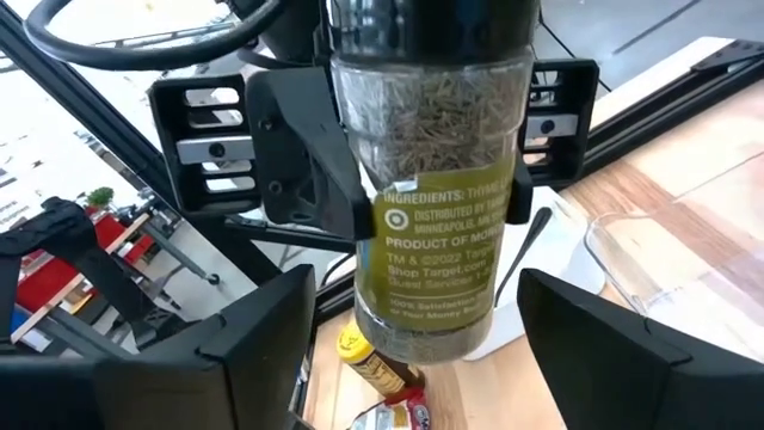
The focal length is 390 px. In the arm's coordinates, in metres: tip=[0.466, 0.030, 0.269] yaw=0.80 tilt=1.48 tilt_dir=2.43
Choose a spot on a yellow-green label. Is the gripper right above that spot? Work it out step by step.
Yellow-green label: at (427, 256)
Spot straight below the gripper: (419, 282)
Offset right in the image ≈ 0.009 m
Offset up in the image ≈ -0.011 m (measured in the arm's xy plane; from this camera angle, the point appears above the landing spot)
Image right, in the arm's axes = (cos(yaw), sin(yaw)) = (cos(0.80), sin(0.80)) = (0.697, 0.717)
Image up, in the arm's axes = (-sin(yaw), cos(yaw)) = (-0.717, 0.697)
Move = offset right × image right + offset up × image up = 0.009 × (0.697, 0.717) + (-0.011) × (-0.717, 0.697) = (0.014, -0.001) m
Goal = tip + move = (0.466, 0.030) + (0.014, -0.001) = (0.480, 0.029) m
Length of the move = √(0.014² + (-0.001)²) = 0.014 m
Lined up (within 0.02 m)? 0.014 < 0.02, so yes
